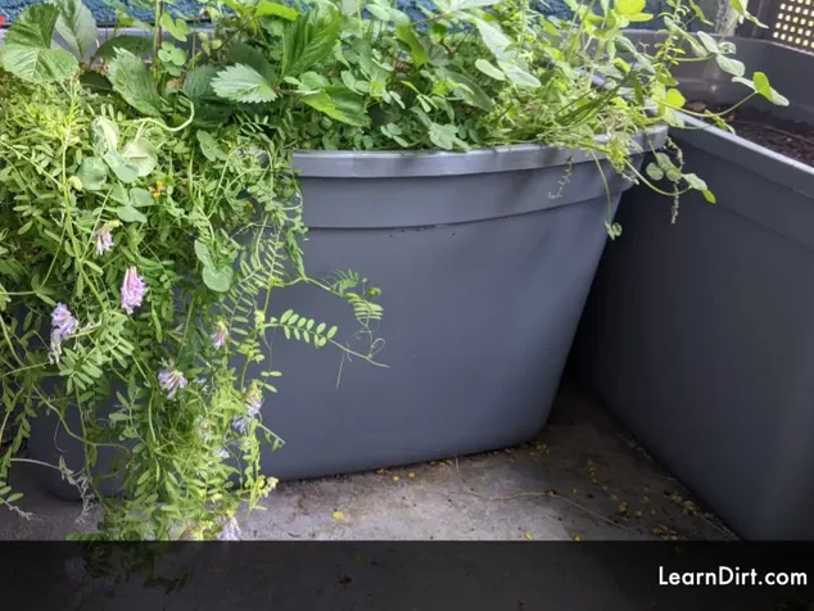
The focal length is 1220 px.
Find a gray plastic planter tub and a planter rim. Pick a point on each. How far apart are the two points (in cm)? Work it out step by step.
Gray plastic planter tub: pixel (435, 301), depth ≈ 136.3 cm
Planter rim: pixel (450, 161), depth ≈ 125.9 cm
Offset across the image ≈ 15.1 cm
Depth offset = 136.3 − 125.9 = 10.4 cm
Distance = √(offset across the image² + depth offset²) = √(15.1² + 10.4²) = 18.3 cm
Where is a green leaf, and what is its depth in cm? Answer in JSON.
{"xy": [36, 48], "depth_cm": 116.9}
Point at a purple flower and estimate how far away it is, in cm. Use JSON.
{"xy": [60, 330], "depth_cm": 109.0}
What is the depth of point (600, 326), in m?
1.64
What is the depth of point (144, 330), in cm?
115.9
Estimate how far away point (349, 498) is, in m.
1.45
